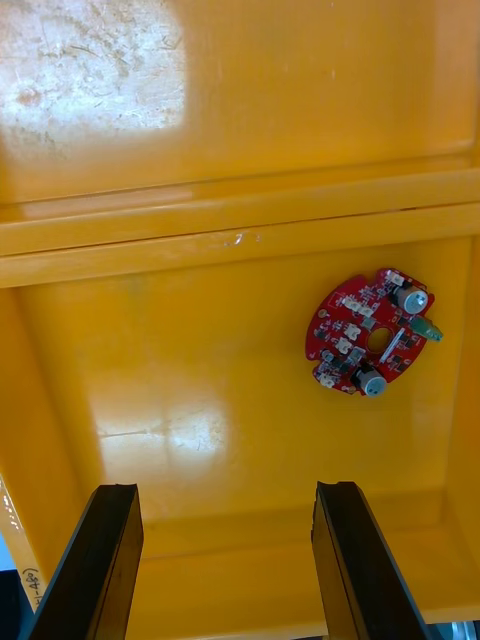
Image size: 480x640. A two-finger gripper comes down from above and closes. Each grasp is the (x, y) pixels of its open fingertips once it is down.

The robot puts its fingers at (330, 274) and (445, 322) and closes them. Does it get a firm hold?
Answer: Yes

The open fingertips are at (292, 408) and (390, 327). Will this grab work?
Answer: No

